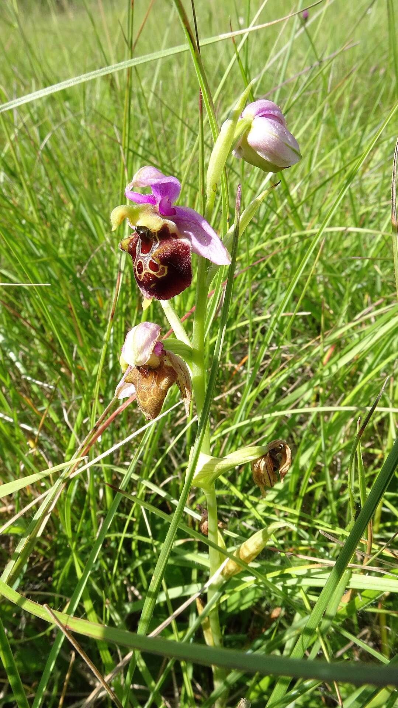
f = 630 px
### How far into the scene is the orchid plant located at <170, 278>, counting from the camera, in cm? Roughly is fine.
Its depth is about 11 cm.

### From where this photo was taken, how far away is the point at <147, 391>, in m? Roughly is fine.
About 0.11 m from the camera.

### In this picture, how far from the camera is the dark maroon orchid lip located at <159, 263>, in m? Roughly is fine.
Its depth is about 0.11 m.

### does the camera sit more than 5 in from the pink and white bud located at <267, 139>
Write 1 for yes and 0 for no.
0

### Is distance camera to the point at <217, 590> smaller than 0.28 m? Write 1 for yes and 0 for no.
1

